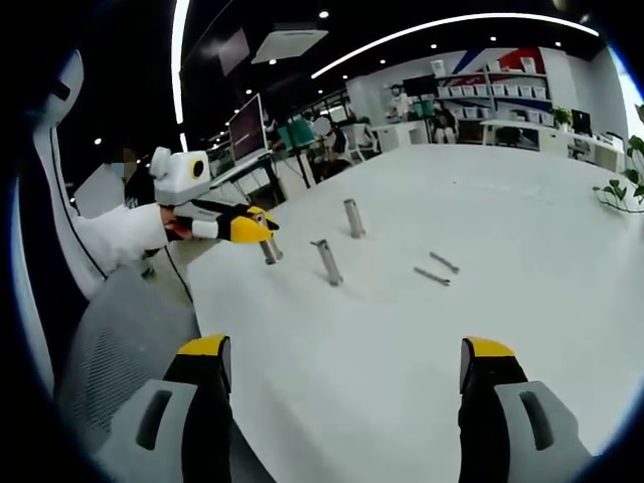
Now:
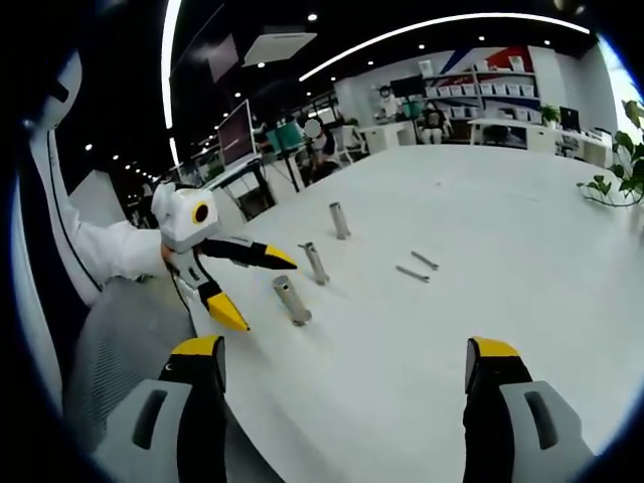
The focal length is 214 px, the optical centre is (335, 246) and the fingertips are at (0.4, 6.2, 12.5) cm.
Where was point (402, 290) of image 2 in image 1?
[420, 292]
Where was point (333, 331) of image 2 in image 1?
[344, 332]
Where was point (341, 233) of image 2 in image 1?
[356, 231]
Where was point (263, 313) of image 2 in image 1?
[271, 311]
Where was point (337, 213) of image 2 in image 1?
[352, 210]
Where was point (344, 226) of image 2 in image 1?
[359, 224]
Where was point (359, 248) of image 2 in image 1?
[374, 246]
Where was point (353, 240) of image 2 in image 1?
[368, 239]
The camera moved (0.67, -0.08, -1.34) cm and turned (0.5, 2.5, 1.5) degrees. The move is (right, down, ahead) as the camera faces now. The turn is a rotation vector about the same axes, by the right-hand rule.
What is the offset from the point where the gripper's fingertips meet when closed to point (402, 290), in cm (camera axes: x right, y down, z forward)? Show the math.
In image 1: (420, 292)
Lens distortion: small
Corrected for the turn = (420, 292) rotated by (-0.5, -2.5, -1.5) degrees = (411, 291)
Disparity in x = 411 - 402 = 9 px, too small to triangulate
Depth ≈ 24.1 cm
Right of the camera ≈ 7.9 cm
Down from the camera ≈ 5.2 cm
Offset = (right, down, depth) - fingertips = (7.9, 5.2, 24.1) - (0.4, 6.2, 12.5) = (7.5, -1.0, 11.6) cm
Between the fingers? no
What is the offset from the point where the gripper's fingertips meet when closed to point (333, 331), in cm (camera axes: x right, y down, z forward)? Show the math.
In image 1: (344, 332)
Lens distortion: small
Corrected for the turn = (344, 332) rotated by (-0.5, -2.5, -1.5) degrees = (337, 334)
Disparity in x = 337 - 333 = 4 px, too small to triangulate
Depth ≈ 22.0 cm
Right of the camera ≈ -0.2 cm
Down from the camera ≈ 9.3 cm
Offset = (right, down, depth) - fingertips = (-0.2, 9.3, 22.0) - (0.4, 6.2, 12.5) = (-0.6, 3.1, 9.5) cm
Between the fingers? no
